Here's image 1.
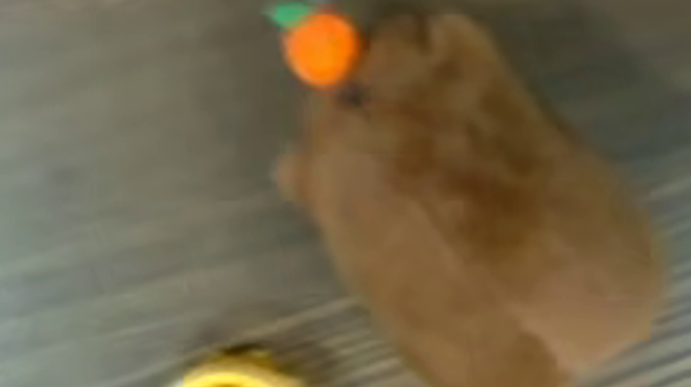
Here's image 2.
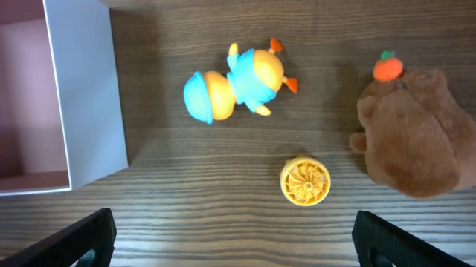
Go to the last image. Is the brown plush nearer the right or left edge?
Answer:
right
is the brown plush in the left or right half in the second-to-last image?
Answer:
right
